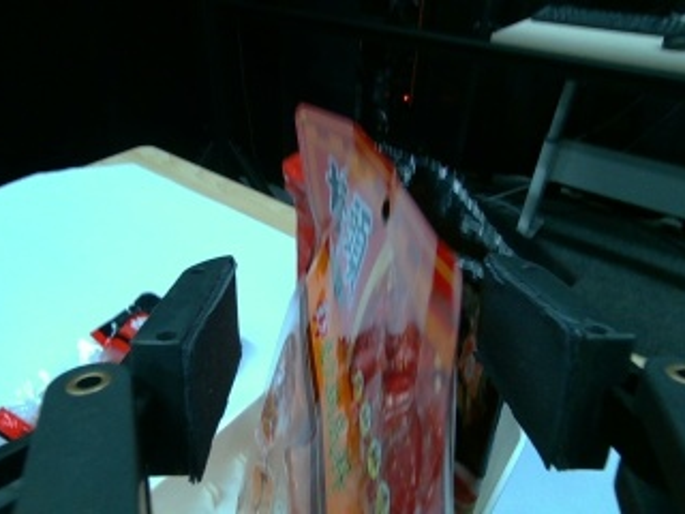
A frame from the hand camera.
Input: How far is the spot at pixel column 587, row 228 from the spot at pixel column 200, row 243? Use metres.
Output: My estimate is 1.77 metres.
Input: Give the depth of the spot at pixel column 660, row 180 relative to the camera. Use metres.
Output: That's 1.48 metres.
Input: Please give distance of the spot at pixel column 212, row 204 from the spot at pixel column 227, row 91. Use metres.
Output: They're about 1.08 metres apart.
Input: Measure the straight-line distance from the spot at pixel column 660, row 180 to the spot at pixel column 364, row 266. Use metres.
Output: Around 1.69 metres.
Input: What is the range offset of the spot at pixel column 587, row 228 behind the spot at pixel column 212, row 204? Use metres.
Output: Roughly 1.30 metres farther from the camera.
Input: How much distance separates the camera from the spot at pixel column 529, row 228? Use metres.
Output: 1.78 metres.
